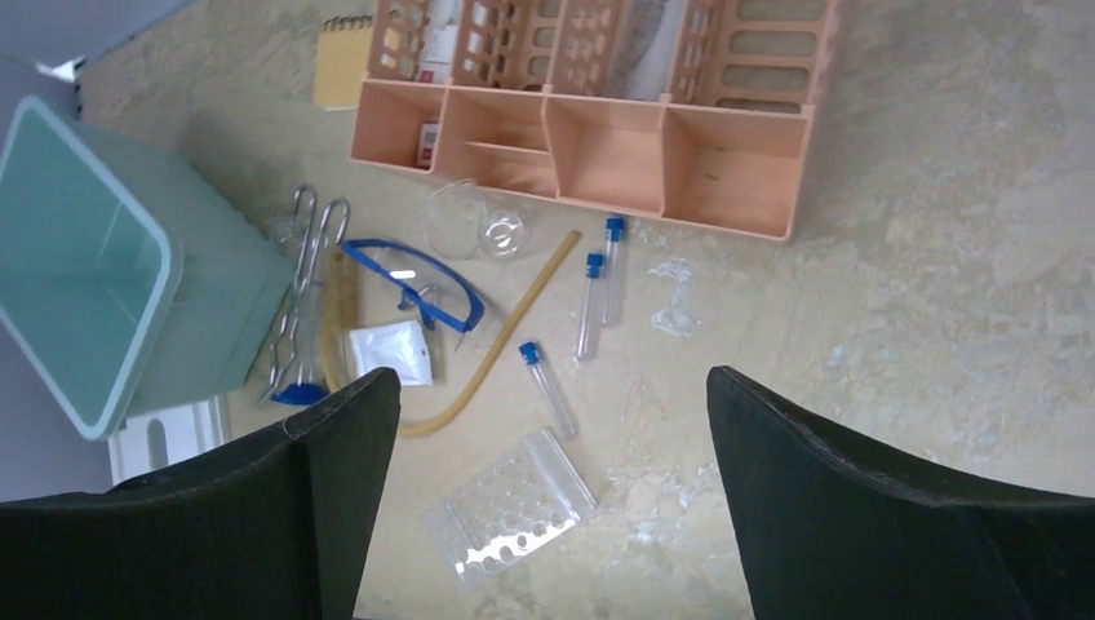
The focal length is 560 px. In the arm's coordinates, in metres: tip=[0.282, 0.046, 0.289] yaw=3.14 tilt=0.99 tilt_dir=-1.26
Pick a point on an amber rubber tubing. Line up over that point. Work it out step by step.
Amber rubber tubing: pixel (508, 332)
Spot straight below the gripper: (723, 348)
Offset right in the image ≈ -0.177 m
Offset up in the image ≈ 0.012 m
Image right, in the arm's axes = (cos(yaw), sin(yaw)) = (cos(3.14), sin(3.14)) = (-1.000, 0.002)
Image up, in the arm's axes = (-sin(yaw), cos(yaw)) = (-0.002, -1.000)
Move = offset right · image right + offset up · image up = -0.177 · (-1.000, 0.002) + 0.012 · (-0.002, -1.000) = (0.177, -0.012) m
New position = tip + move = (0.282, 0.046) + (0.177, -0.012) = (0.459, 0.034) m
Distance to move = √(0.177² + (-0.012)²) = 0.177 m
Lined up to begin with (within 0.02 m)? 0.177 ≥ 0.02, so no
